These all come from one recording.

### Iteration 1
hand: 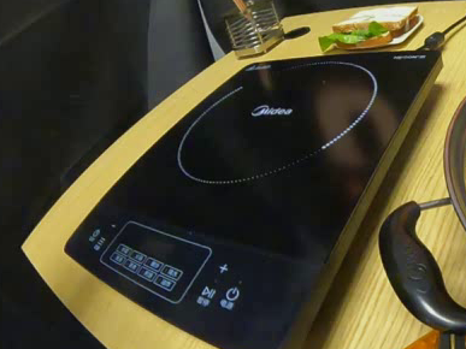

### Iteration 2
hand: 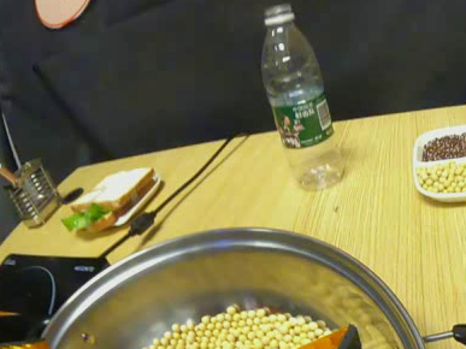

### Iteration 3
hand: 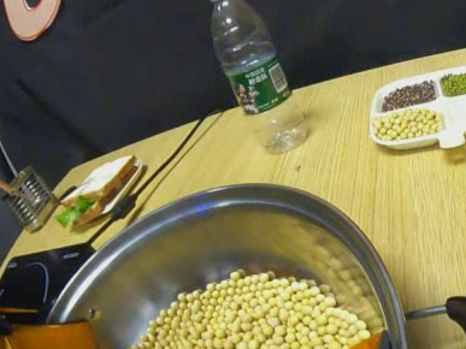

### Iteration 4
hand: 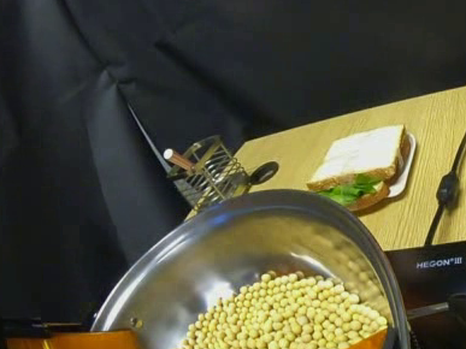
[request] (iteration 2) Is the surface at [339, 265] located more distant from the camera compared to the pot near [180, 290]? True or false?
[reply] False
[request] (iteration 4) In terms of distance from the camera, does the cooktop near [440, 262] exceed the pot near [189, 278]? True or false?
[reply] False
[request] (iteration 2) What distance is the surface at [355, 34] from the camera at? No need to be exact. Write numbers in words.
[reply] Fifty-nine centimetres
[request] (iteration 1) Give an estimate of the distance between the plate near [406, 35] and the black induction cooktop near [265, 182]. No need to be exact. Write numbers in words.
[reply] Thirty-seven centimetres
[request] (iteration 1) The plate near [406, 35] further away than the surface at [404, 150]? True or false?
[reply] True
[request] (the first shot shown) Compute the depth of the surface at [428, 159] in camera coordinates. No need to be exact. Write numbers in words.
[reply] Twenty-eight centimetres
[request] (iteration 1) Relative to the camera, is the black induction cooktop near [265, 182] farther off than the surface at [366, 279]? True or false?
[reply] True
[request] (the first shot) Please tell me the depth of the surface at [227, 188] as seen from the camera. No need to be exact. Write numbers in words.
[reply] Thirty centimetres
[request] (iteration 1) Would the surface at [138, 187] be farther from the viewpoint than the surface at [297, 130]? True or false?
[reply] True
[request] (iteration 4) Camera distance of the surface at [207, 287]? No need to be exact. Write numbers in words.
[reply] Twenty-nine centimetres
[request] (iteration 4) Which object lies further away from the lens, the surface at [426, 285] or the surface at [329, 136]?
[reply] The surface at [329, 136]
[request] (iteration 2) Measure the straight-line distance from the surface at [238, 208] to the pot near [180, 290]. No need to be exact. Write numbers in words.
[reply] Eighteen centimetres
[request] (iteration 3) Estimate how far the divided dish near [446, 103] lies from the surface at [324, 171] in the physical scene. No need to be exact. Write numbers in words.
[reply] Fifteen centimetres
